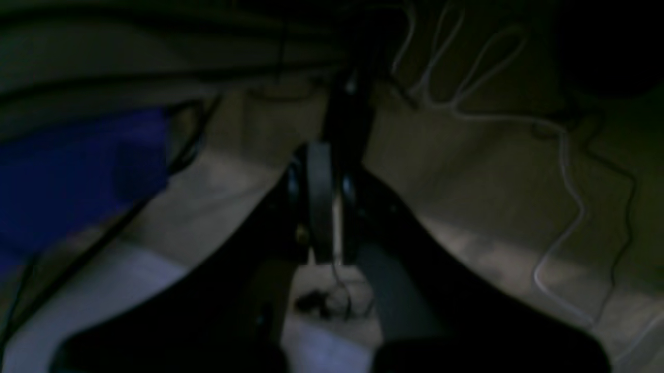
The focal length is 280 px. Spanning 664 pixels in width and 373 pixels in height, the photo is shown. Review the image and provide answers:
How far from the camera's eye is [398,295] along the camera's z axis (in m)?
0.067

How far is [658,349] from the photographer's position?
34.3 centimetres

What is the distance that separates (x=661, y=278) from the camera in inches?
12.25

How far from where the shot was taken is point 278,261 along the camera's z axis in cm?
7.5
